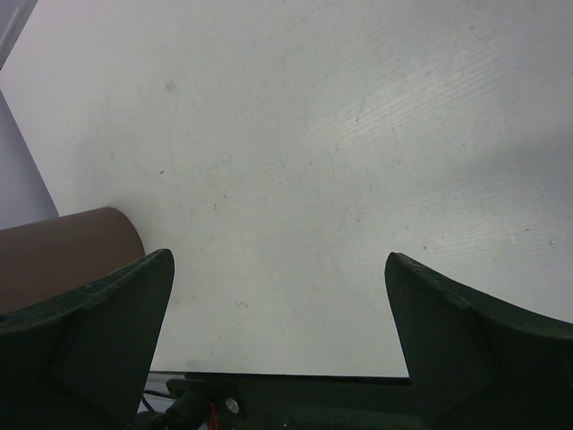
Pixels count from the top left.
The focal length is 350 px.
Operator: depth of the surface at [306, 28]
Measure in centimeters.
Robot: 34.8 centimetres
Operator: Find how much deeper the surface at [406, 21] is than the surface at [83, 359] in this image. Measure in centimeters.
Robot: 21.5 centimetres
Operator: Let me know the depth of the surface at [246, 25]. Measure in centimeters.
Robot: 38.4 centimetres
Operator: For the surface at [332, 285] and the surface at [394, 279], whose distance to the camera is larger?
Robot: the surface at [332, 285]
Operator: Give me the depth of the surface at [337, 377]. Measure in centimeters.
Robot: 46.4 centimetres
